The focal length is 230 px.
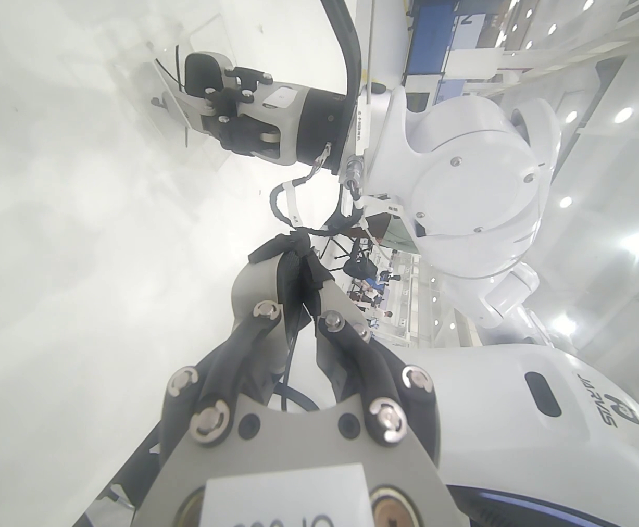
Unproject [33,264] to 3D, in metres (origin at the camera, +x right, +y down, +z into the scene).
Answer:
(-0.201, 0.001, 0.150)

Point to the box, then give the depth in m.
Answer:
(203,34), 0.228 m

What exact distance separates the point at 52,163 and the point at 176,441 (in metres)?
0.207

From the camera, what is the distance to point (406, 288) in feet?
18.596

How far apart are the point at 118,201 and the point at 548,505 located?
1.884 ft

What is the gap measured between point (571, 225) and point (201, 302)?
6.030 m

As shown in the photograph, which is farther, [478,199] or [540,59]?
[540,59]

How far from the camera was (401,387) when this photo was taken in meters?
0.071

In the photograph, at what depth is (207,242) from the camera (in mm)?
298

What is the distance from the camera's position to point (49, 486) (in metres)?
0.188

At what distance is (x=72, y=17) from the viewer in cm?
14.0

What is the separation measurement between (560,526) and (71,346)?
1.819ft

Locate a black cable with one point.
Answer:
(352, 55)

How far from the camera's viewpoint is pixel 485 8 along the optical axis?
13.009ft

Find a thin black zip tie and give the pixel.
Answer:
(289,346)

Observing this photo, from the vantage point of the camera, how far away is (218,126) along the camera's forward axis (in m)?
0.183

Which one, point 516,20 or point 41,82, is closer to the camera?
point 41,82

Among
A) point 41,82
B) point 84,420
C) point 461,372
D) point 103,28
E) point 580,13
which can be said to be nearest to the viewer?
point 41,82

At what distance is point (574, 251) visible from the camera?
4221 mm

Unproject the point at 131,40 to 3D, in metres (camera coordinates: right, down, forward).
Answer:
(-0.150, -0.177, 0.173)
